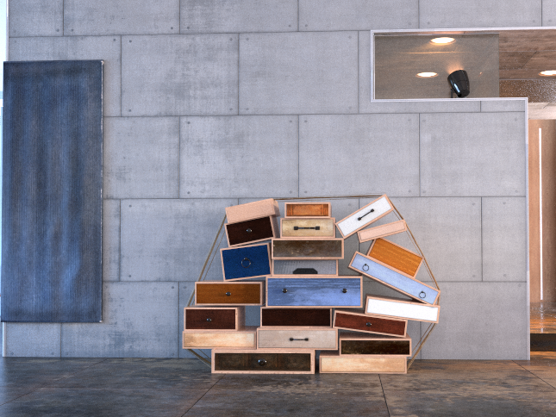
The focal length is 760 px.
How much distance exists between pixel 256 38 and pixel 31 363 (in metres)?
3.22

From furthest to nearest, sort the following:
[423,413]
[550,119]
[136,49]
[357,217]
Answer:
1. [550,119]
2. [136,49]
3. [357,217]
4. [423,413]

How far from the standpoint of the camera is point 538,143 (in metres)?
11.0

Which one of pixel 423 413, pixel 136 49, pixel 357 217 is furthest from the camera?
pixel 136 49

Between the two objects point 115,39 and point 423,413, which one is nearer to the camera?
point 423,413

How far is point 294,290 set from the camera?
5568 mm

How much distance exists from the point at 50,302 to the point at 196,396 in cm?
235

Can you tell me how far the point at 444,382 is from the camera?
5.06 meters

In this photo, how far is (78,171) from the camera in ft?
21.3

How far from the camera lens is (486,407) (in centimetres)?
422

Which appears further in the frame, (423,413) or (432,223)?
(432,223)

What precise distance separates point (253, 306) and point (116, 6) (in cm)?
279

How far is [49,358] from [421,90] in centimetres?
381

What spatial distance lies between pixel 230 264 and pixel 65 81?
225 cm

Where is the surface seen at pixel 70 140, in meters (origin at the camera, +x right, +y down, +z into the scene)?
(-1.75, -0.57, 6.51)

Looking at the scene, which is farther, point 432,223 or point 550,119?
point 550,119

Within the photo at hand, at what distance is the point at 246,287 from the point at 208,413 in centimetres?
164

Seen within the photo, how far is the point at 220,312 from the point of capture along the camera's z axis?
223 inches

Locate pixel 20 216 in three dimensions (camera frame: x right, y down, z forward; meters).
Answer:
(-2.17, 0.07, 6.52)

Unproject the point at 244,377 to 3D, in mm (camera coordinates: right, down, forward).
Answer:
(-233, 1182, 5299)

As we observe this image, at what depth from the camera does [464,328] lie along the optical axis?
6161mm

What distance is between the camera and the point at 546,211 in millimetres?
10951

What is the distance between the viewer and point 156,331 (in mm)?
6394
